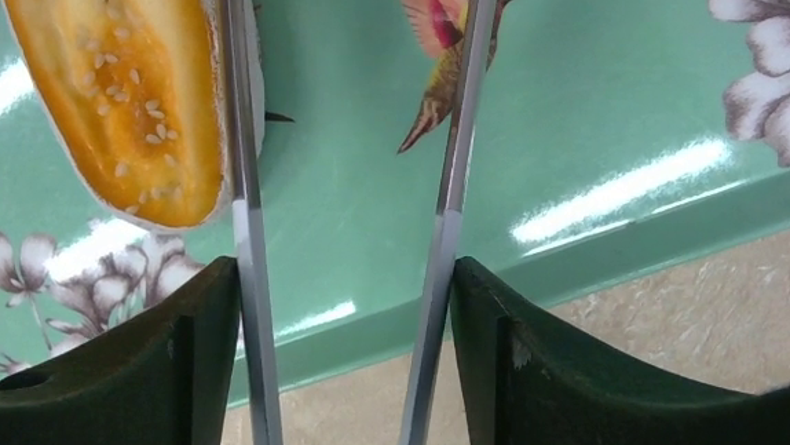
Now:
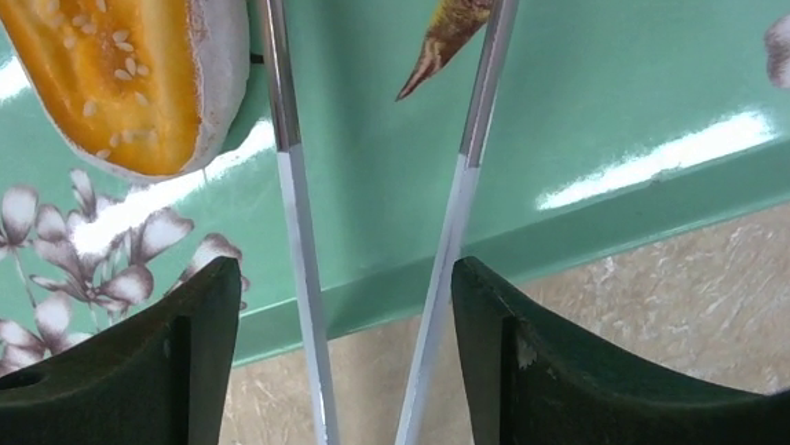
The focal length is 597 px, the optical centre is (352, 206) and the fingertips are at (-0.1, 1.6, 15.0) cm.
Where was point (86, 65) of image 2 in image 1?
[118, 130]
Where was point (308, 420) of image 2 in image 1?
out of view
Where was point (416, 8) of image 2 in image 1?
[415, 71]
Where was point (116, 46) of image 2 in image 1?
[148, 113]
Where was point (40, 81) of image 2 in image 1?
[74, 146]
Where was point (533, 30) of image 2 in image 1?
[520, 91]
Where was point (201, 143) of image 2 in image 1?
[222, 197]
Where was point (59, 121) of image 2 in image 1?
[91, 181]
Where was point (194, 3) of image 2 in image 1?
[220, 74]
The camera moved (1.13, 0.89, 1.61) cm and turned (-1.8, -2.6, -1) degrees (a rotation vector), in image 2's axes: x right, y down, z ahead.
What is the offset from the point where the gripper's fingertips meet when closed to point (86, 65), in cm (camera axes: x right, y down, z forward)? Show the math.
In image 1: (118, 130)
Lens distortion: small
Without the rotation = (118, 130) rotated by (1.8, 2.6, 1) degrees = (149, 108)
Disparity in x = 149 - 86 = 63 px
Pixels from centre = 149 - 352 = -203 px
Depth = (focal length × move right - pixels from centre × move ahead) / disparity = (597 × 1.13 - (-203) × 1.61) / 63 = (674.61 - (-326.83)) / 63 = 1001.44 / 63 = 15.9 cm
Right of the camera = (x - centre x) × depth / focal length = (86 - 352) × 15.9 / 597 = -7.1 cm
Down from the camera = (y - centre y) × depth / focal length = (65 - 206) × 15.9 / 597 = -3.8 cm
Offset = (right, down, depth) - fingertips = (-7.1, -3.8, 15.9) - (-0.1, 1.6, 15.0) = (-7.0, -5.4, 0.9) cm
Would the fingertips close on that exact spot? no
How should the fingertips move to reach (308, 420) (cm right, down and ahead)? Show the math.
In image 1: out of view, so can't triangulate
Estimated depth ≈ 22.8 cm
Right of the camera = (x - centre x) × depth / focal length = (308 - 352) × 22.8 / 597 = -1.7 cm
Down from the camera = (y - centre y) × depth / focal length = (420 - 206) × 22.8 / 597 = 8.2 cm
Offset = (right, down, depth) - fingertips = (-1.7, 8.2, 22.8) - (-0.1, 1.6, 15.0) = (-1.6, 6.6, 7.8) cm
Would the fingertips close on that exact spot? no
